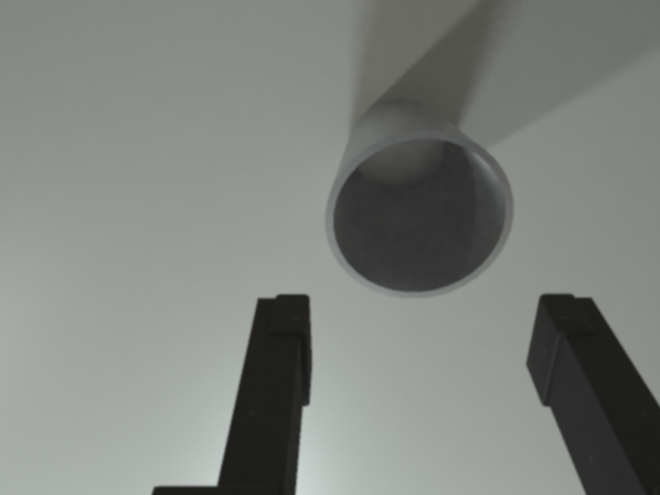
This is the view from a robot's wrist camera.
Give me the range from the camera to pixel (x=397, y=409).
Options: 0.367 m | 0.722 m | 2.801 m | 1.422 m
0.367 m
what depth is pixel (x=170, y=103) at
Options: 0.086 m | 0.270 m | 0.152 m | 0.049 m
0.270 m
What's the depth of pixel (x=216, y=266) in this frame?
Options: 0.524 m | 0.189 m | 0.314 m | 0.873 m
0.314 m
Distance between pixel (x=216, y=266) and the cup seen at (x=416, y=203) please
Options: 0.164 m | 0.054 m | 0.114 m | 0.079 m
0.114 m
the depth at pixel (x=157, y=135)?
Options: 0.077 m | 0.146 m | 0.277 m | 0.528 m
0.277 m
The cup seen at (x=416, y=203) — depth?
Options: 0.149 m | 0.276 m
0.276 m
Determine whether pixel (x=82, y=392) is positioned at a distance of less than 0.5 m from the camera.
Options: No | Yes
Yes
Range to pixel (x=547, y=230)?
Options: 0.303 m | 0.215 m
0.303 m
